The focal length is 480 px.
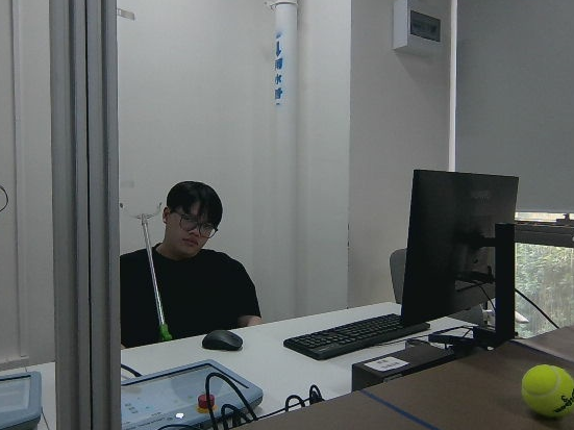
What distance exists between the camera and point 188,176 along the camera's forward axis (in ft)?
8.737

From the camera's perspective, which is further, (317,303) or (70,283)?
(317,303)

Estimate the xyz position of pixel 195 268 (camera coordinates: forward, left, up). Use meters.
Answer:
(1.600, 0.305, -0.177)

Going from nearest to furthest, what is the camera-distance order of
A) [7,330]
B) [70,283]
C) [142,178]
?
1. [70,283]
2. [7,330]
3. [142,178]

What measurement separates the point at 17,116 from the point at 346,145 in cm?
155.6

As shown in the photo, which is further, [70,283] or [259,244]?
[259,244]

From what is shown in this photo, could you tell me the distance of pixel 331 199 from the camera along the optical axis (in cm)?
251.3

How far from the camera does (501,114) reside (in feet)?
8.666

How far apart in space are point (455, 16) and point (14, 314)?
9.277 feet

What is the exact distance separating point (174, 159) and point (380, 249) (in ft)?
3.962

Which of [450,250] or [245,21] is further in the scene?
[245,21]

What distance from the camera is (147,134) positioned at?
252.9 centimetres

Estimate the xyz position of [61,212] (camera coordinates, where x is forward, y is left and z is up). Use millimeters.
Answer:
(476, 225, 2)

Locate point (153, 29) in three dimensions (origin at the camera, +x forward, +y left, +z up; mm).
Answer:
(2520, 701, 975)

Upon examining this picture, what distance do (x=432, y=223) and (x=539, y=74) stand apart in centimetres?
192.7

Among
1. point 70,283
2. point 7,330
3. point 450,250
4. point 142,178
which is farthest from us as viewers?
point 142,178

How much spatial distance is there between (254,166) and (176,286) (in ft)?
4.720

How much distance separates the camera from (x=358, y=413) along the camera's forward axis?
0.661m

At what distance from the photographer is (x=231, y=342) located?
122.4 centimetres

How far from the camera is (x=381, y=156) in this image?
8.366ft

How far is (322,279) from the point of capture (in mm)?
2562

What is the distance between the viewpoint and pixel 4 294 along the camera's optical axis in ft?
7.069

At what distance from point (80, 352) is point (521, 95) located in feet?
8.651
